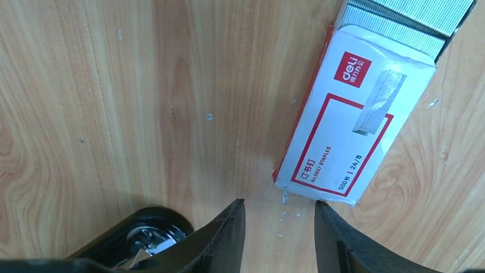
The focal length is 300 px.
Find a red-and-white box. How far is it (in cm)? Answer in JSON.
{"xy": [374, 73], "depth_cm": 10.5}
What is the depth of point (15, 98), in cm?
13.1
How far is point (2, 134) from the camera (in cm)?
14.2
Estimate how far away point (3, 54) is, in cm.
12.1
